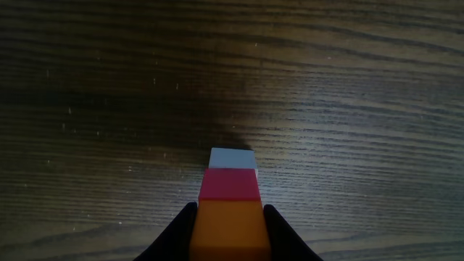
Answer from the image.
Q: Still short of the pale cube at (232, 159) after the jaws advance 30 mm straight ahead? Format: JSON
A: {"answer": true}
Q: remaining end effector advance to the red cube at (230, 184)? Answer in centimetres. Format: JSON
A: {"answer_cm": 1.5}
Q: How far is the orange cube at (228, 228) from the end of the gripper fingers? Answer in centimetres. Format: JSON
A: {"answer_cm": 1.8}
